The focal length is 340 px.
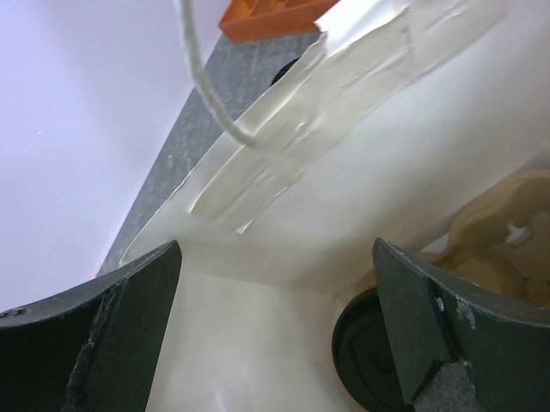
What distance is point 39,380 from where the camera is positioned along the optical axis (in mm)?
63

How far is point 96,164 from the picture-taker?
0.630m

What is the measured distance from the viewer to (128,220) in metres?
0.666

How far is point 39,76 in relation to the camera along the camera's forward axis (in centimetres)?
54.1

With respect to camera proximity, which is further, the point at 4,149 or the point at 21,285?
the point at 21,285

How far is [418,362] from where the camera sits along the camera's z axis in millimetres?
101

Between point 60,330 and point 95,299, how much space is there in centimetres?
1.6

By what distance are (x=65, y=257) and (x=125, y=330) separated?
633 mm

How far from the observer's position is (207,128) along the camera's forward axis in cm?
64.1

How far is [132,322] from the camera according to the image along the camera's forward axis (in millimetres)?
101

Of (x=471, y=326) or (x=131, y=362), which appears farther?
(x=131, y=362)

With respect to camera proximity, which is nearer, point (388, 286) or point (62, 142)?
point (388, 286)

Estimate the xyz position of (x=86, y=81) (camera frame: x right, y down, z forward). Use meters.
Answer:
(-0.344, -0.223, 0.592)

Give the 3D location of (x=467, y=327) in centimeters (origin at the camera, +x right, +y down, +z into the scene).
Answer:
(4.2, 2.7, 7.5)

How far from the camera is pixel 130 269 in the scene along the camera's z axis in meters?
0.107

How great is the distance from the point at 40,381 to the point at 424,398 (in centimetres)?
9.7

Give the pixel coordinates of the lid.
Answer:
[361,361]

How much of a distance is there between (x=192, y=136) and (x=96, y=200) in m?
0.220
